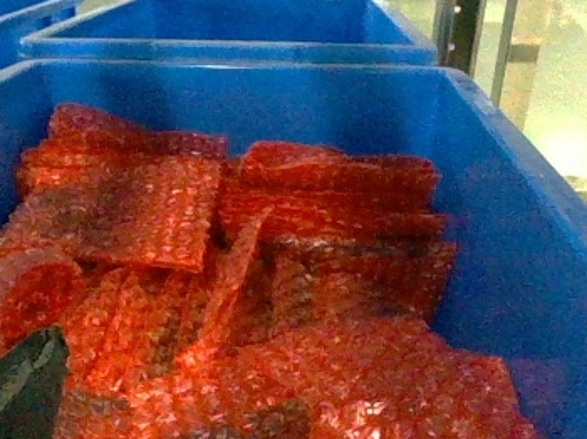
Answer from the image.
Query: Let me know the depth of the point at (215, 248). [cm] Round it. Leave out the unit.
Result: 41
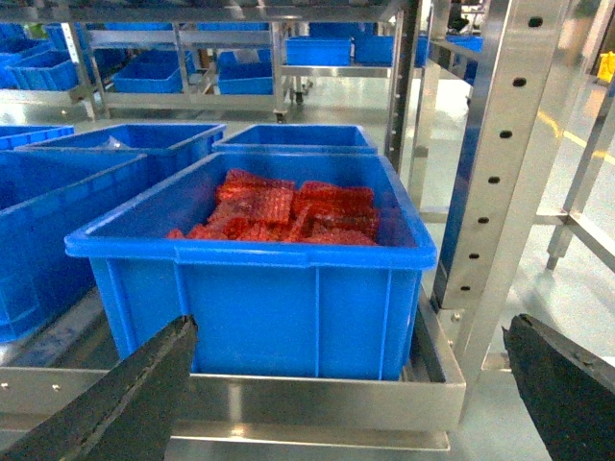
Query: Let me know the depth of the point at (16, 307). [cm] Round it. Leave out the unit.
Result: 47
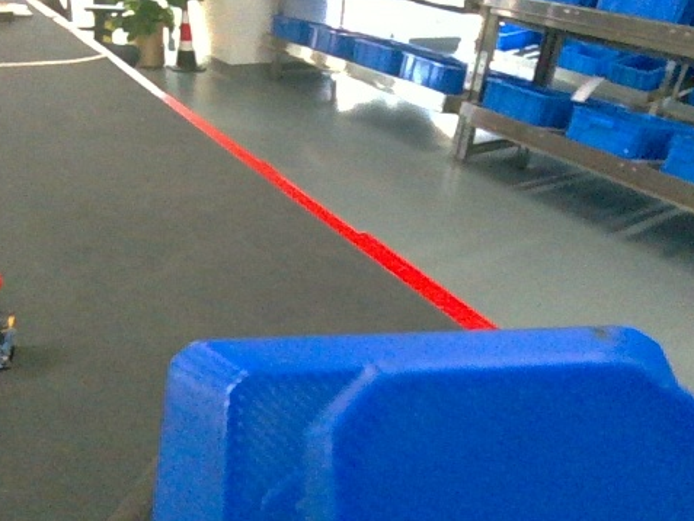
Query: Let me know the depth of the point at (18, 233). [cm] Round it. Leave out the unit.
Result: 67
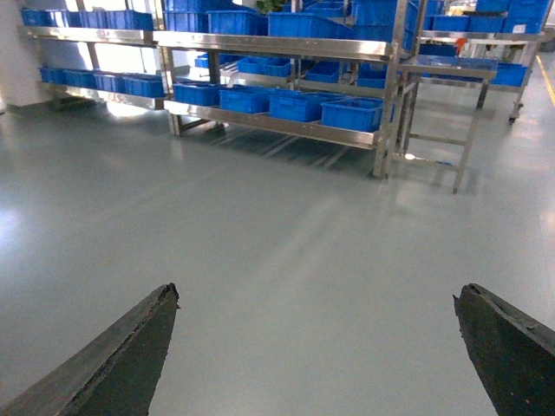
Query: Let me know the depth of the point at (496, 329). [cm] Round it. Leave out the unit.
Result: 8
